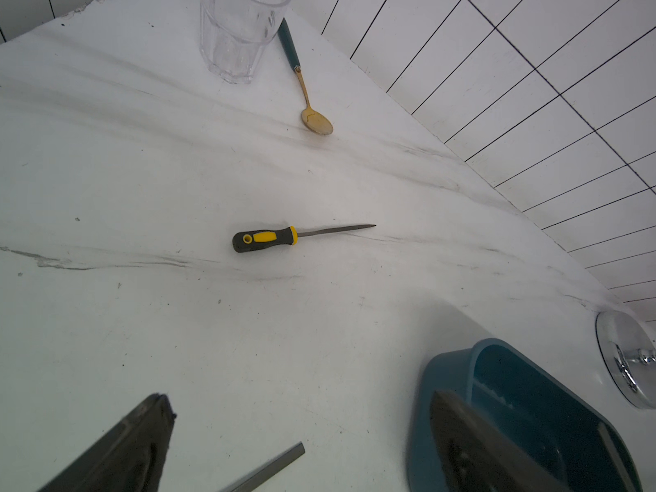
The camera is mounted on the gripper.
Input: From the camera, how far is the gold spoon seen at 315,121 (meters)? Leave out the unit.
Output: 0.334
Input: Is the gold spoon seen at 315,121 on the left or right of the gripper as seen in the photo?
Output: right
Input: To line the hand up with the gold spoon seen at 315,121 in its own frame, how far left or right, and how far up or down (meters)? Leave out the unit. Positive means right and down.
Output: (0.032, -0.063)
